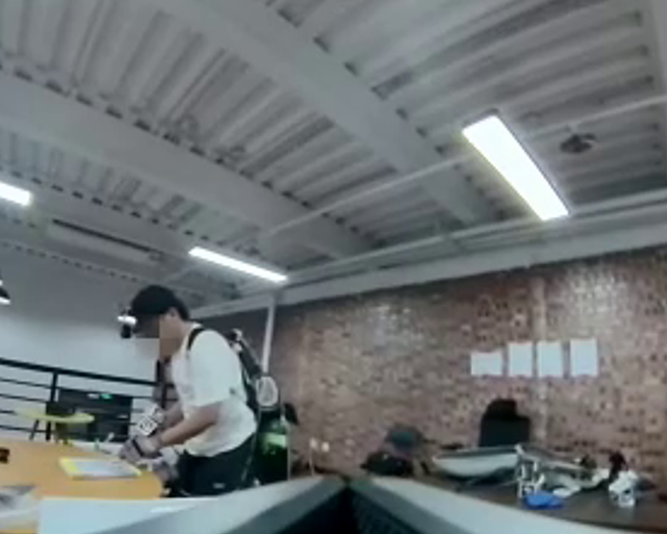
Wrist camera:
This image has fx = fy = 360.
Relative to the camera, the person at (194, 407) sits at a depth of 1.40 m.
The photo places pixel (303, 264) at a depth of 5.19 m.
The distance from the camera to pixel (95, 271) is 4.51 m.
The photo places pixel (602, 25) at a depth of 1.46 m.
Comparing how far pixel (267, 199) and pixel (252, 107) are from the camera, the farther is pixel (267, 199).
